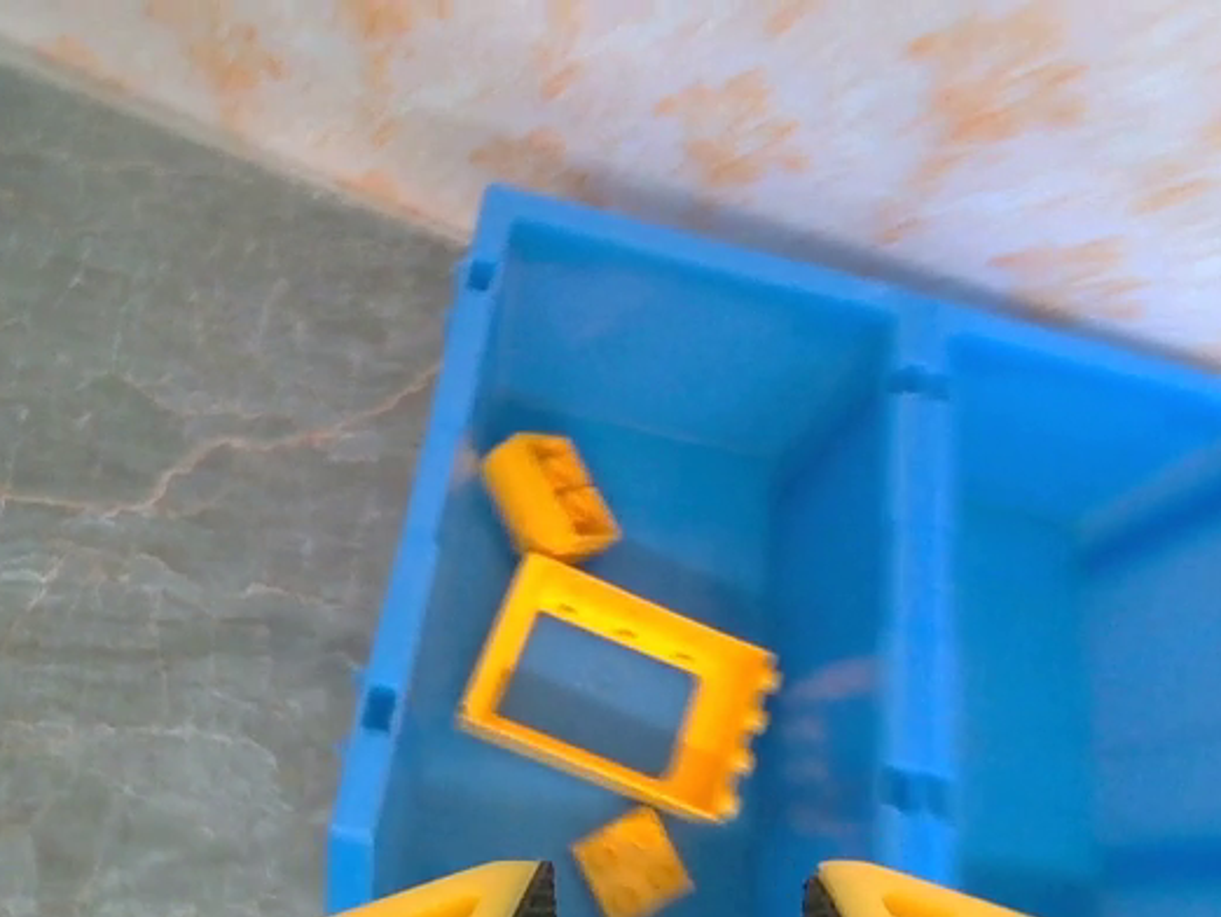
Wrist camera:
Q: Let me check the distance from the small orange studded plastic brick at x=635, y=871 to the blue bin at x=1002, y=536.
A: Around 22.8 centimetres.
